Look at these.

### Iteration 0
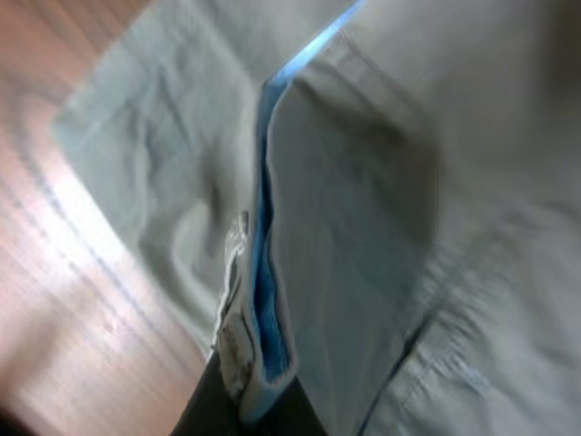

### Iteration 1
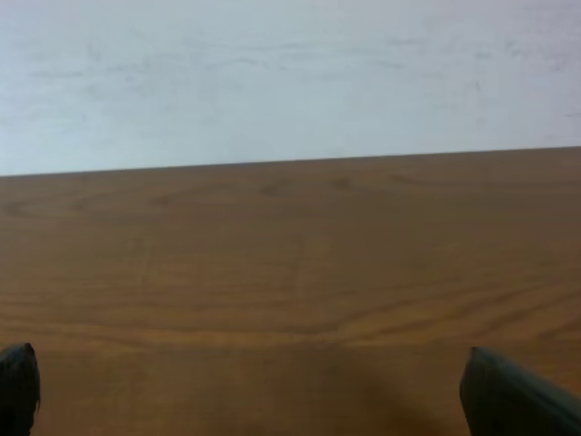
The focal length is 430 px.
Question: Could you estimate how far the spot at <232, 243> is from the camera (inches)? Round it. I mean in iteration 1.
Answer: 17in

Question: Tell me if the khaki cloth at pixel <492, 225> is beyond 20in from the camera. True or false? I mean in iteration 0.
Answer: False

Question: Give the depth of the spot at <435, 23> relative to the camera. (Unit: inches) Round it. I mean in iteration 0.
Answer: 8in

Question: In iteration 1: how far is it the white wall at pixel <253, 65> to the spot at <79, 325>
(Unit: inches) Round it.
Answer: 14in

